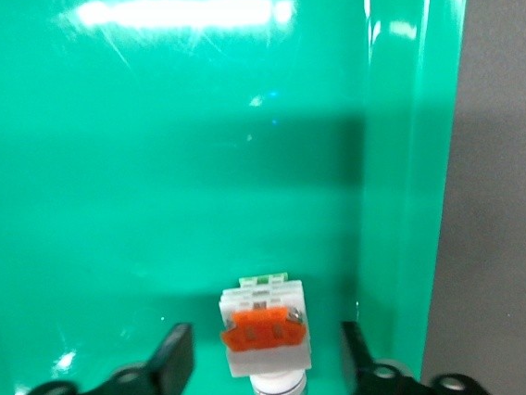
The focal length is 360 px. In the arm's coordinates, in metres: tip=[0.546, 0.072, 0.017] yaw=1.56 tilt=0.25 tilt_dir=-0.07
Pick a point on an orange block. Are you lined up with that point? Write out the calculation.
Orange block: at (266, 339)
Going straight down, the gripper lands at: (267, 354)
Error right in the image ≈ 0.001 m
Error up in the image ≈ 0.013 m
Image right, in the arm's axes = (cos(yaw), sin(yaw)) = (cos(1.56), sin(1.56)) = (0.011, 1.000)
Image up, in the arm's axes = (-sin(yaw), cos(yaw)) = (-1.000, 0.011)
Move = error right × image right + error up × image up = 0.001 × (0.011, 1.000) + 0.013 × (-1.000, 0.011) = (-0.013, 0.001) m
New position = tip + move = (0.546, 0.072) + (-0.013, 0.001) = (0.533, 0.073) m
Distance to move = √((-0.013)² + 0.001²) = 0.013 m
Lined up (within 0.02 m)? 0.013 < 0.02, so yes
